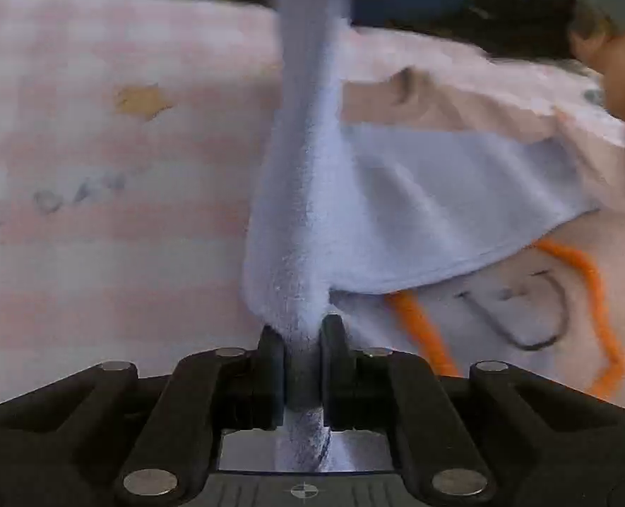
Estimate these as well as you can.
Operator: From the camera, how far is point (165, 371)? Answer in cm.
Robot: Around 20.2 cm
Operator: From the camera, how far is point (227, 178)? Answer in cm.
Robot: Around 28.0 cm
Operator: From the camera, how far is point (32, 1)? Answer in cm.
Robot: Around 33.4 cm
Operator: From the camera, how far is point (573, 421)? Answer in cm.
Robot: Around 7.5 cm
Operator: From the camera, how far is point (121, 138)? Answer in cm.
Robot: Around 27.5 cm
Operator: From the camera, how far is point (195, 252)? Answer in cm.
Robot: Around 24.2 cm
